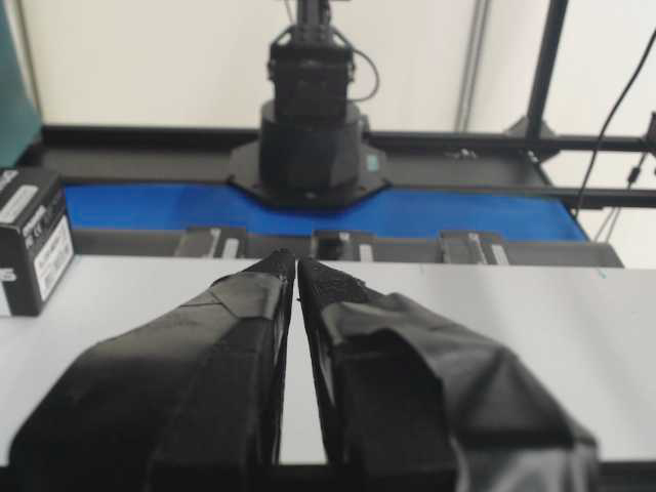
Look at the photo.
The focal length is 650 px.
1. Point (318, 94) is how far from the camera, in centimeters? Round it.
Depth: 74 cm.
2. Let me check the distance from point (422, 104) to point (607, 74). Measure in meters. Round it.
Roughly 0.44 m.
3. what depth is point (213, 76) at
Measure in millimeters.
Approximately 1502 mm.
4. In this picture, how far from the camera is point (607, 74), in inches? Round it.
Somewhere near 61 in.
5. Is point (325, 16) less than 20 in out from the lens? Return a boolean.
False
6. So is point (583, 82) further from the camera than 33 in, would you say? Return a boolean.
True
